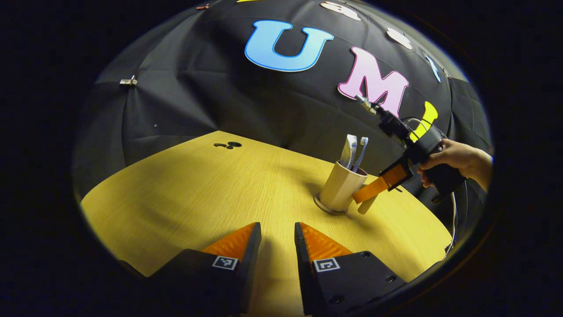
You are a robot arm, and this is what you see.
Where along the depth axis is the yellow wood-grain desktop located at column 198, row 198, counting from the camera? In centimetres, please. 19.3 cm.
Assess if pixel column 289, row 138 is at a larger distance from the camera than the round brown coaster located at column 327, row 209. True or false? True.
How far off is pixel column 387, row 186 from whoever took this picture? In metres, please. 0.193 m.
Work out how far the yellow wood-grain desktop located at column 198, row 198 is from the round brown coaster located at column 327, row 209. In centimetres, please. 24.3 cm.
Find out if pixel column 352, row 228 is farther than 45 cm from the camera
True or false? False.
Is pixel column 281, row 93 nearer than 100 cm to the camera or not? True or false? True.
